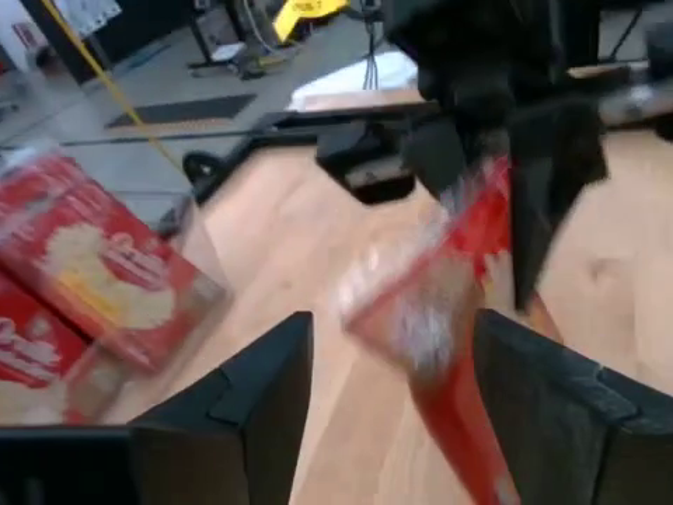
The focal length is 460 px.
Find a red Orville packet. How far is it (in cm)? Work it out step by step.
Location: (34, 215)
Opposite edges: (39, 295), (110, 193)
Span in the image = sqrt((110 - 39)^2 + (295 - 193)^2) = 124 px
Real span: about 10.5 cm
Distance = focal length * real span / span in the image = 460 * 10.5 / 124 = 39.0 cm
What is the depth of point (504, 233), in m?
0.171
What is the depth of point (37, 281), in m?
0.351
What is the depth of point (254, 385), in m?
0.069
